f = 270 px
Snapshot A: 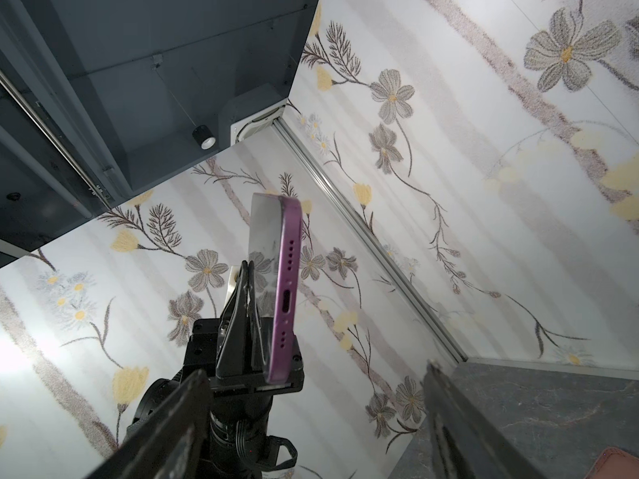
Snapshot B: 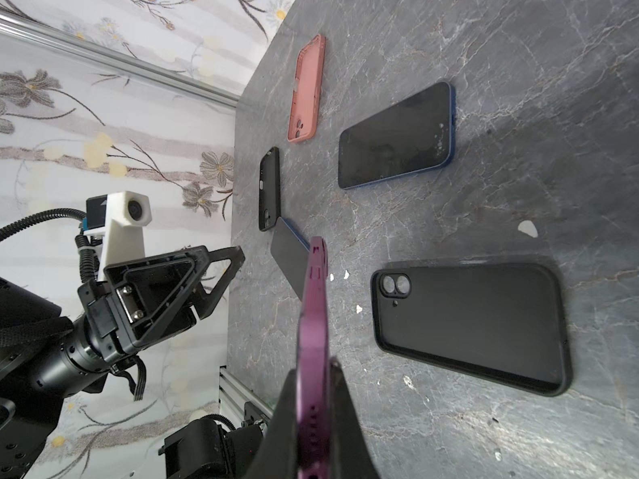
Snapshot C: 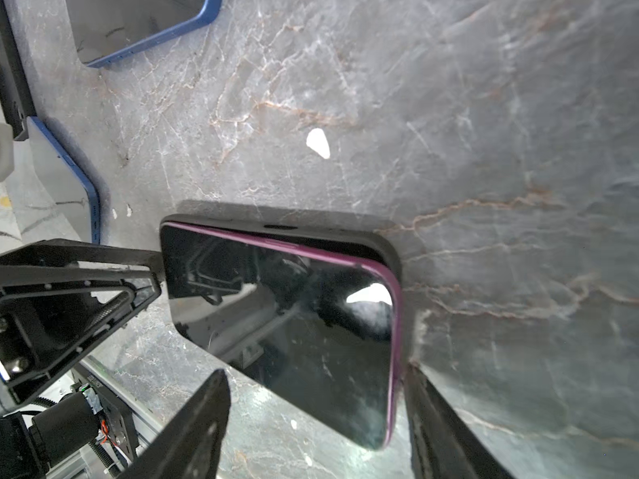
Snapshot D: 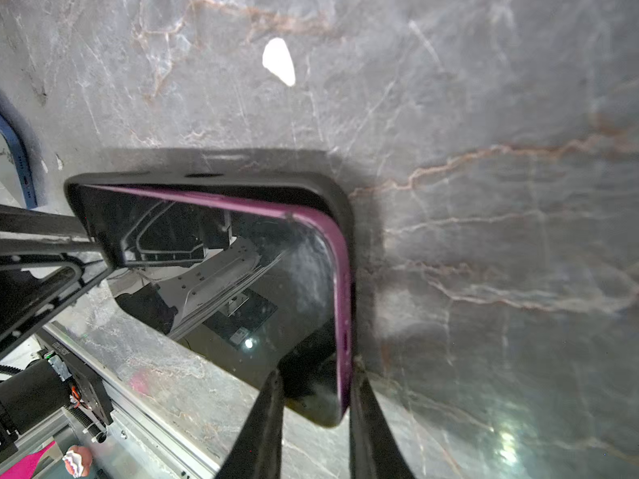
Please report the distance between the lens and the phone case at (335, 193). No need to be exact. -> 8 centimeters.
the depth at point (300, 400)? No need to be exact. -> 10 centimeters.
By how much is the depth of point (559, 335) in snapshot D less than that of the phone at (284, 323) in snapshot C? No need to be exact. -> 6 centimeters.
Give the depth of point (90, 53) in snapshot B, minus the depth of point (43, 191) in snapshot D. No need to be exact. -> 43 centimeters.
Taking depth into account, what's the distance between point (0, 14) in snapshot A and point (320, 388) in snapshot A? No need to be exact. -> 239 centimeters.
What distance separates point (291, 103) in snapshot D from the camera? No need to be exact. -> 8 centimeters.
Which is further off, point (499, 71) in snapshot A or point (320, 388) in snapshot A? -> Point (320, 388) in snapshot A.
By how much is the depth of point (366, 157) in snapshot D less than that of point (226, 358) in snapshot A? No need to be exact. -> 14 centimeters.
